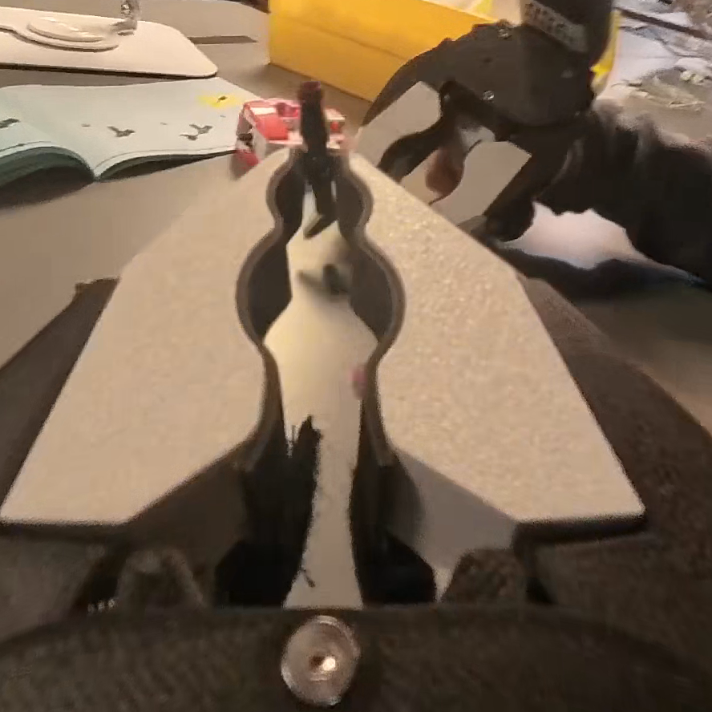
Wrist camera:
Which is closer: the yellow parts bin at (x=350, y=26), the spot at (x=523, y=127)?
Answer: The spot at (x=523, y=127)
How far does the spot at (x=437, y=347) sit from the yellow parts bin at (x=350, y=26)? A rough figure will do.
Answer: About 0.51 metres
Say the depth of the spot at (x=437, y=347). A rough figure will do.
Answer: About 0.09 metres
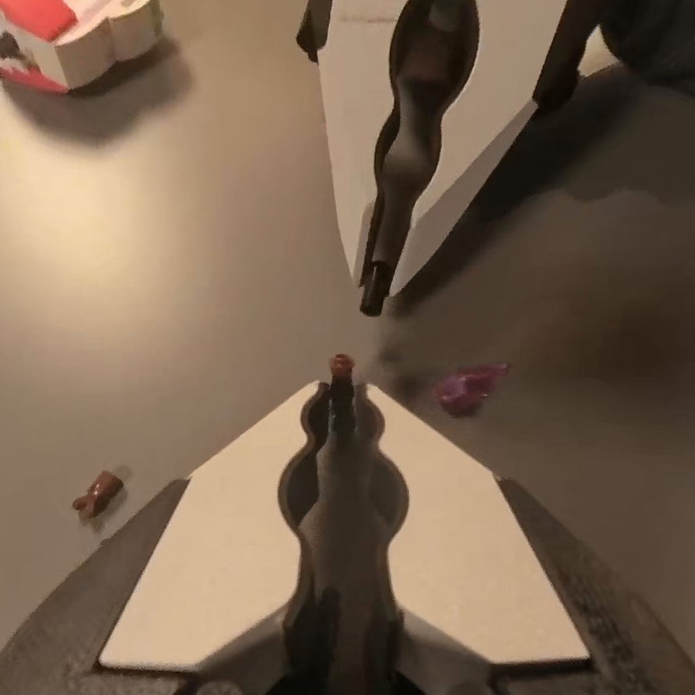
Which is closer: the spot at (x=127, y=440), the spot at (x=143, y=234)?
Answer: The spot at (x=127, y=440)
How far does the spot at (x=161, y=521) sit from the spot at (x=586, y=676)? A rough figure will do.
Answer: About 0.07 metres
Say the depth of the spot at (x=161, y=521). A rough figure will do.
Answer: About 0.08 metres
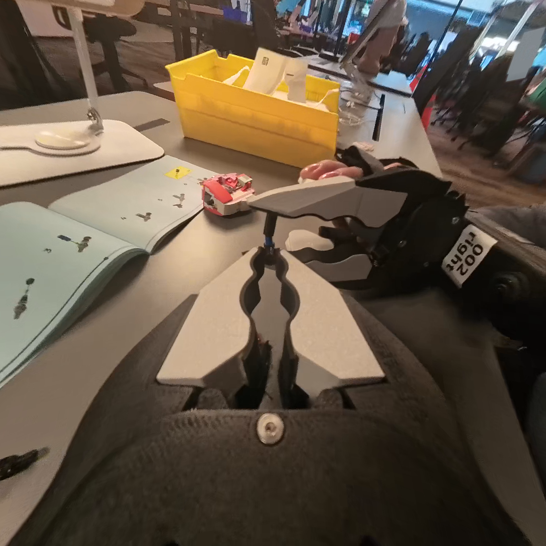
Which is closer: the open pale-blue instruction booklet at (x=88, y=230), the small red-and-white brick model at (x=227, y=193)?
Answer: The open pale-blue instruction booklet
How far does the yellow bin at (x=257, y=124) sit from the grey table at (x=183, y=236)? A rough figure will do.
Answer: About 0.26 metres
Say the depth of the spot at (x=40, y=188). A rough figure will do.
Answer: About 0.27 metres
